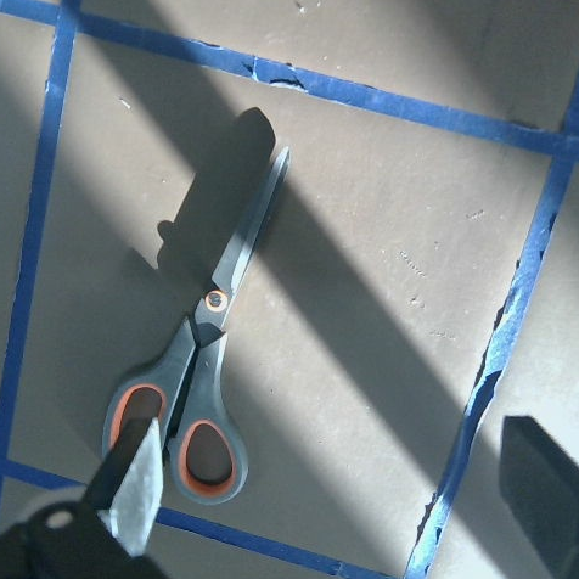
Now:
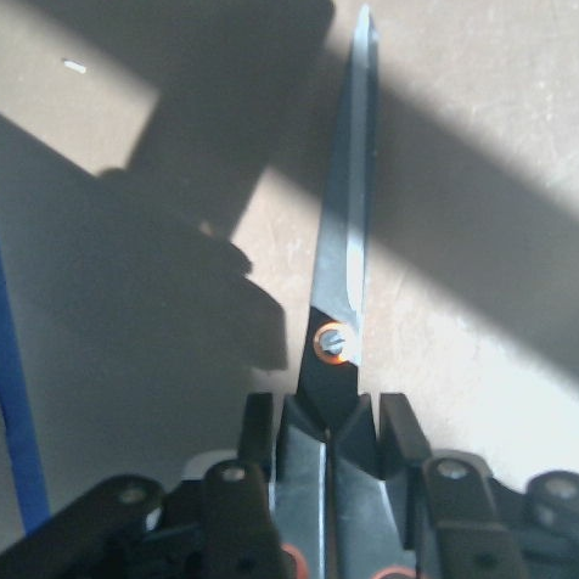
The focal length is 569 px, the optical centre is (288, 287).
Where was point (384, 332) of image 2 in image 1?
[240, 294]
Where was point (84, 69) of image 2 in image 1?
[129, 107]
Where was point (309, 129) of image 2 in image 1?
[233, 177]
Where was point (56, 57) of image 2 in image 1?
[117, 96]
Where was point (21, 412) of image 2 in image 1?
[32, 274]
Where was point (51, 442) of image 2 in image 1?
[43, 296]
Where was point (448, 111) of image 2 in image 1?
[304, 192]
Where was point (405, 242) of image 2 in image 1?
[264, 251]
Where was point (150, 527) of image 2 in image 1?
on the gripper
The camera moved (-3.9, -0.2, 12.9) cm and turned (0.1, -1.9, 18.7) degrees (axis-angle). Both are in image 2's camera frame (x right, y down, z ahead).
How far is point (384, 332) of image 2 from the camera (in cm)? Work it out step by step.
Same point in image 1: (240, 294)
Lens distortion: small
Without the rotation = (240, 294) rotated by (-0.1, 1.9, -18.7) degrees = (264, 307)
Shift in x = 264 − 384 = -120 px
Pixels from centre = 264 − 288 = -24 px
Depth = (focal length × move right − pixels from centre × move ahead) / shift = (569 × (-3.9) − (-24) × 12.9) / (-120) = (-2219.1 − (-309.6)) / (-120) = -1909.5 / (-120) = 15.9 cm
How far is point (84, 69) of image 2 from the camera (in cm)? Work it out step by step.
Same point in image 1: (129, 107)
Lens distortion: small
Without the rotation = (129, 107) rotated by (-0.1, 1.9, -18.7) degrees = (100, 167)
Shift in y = 167 − 69 = 98 px
Pixels from centre = 167 − 287 = -120 px
Depth = (focal length × move down − pixels from centre × move ahead) / shift = (569 × (-0.2) − (-120) × 12.9) / 98 = (-113.8 − (-1548)) / 98 = 1434.2 / 98 = 14.6 cm
